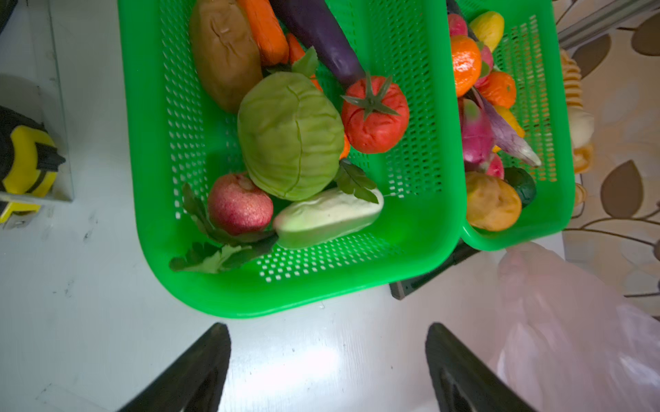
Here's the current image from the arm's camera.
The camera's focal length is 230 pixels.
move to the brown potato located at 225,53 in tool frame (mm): left 84, up 108 and forward 164
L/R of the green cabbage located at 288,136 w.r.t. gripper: left
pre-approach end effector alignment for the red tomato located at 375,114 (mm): right 49 and up 61
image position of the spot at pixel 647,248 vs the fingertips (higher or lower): higher
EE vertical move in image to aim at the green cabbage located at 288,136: up
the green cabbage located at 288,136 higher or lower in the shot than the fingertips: higher
